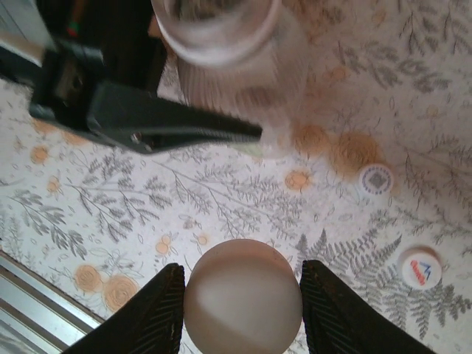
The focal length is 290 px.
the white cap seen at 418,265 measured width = 33 mm.
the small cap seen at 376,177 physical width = 28 mm.
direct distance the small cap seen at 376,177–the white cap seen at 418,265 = 81 mm.
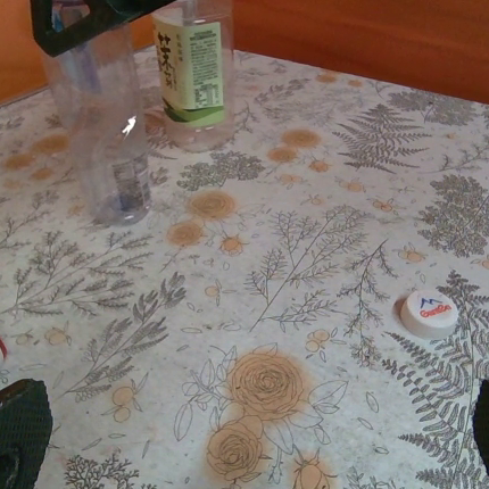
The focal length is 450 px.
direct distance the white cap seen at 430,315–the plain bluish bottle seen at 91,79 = 254 mm.
